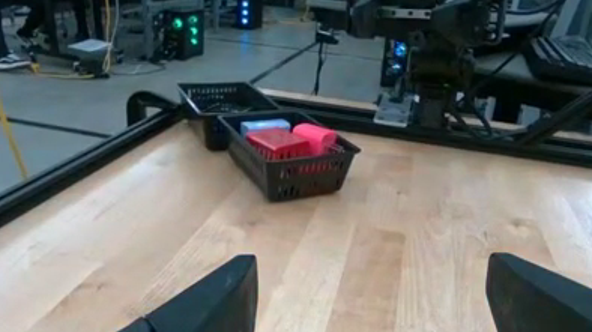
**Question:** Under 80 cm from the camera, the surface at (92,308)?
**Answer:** yes

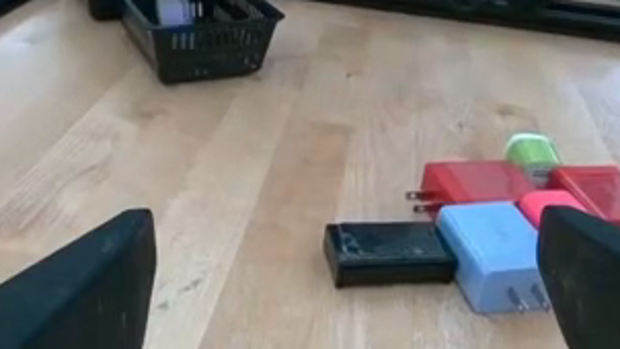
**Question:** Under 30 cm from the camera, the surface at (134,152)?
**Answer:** no

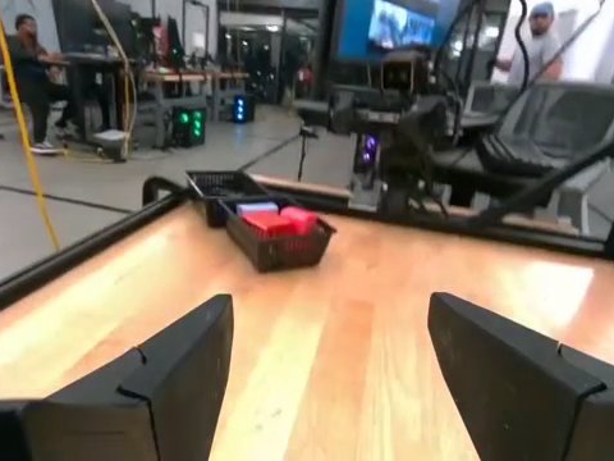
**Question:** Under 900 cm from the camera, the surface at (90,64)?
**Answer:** yes

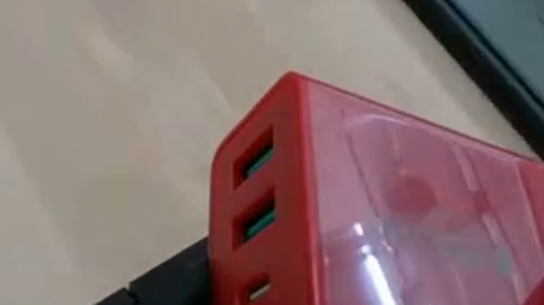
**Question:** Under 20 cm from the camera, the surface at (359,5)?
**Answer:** no

